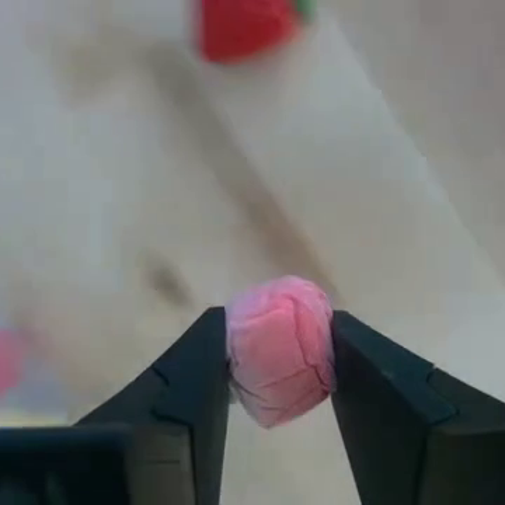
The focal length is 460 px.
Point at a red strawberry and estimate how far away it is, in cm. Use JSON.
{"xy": [244, 25], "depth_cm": 12.9}
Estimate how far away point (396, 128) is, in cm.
14.5
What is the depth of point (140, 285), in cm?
17.2
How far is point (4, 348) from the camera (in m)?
0.184
